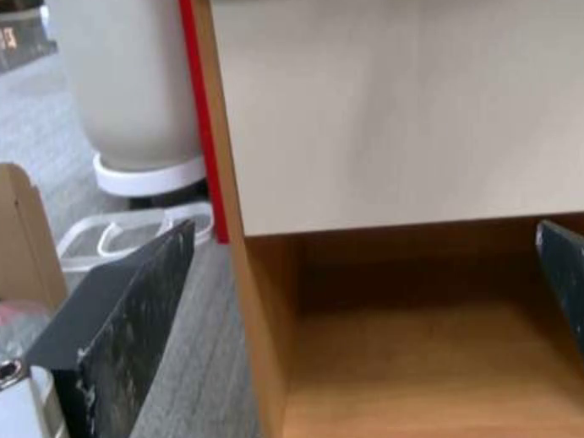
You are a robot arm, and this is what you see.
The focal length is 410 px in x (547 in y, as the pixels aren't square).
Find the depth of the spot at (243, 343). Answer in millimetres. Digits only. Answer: 668
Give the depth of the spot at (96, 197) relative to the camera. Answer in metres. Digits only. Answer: 1.151
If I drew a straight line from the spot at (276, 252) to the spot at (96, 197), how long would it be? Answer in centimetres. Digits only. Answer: 85.5
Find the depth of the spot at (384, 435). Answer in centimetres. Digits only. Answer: 42.5
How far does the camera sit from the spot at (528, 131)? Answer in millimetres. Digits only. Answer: 267
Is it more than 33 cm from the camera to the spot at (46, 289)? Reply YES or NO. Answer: YES
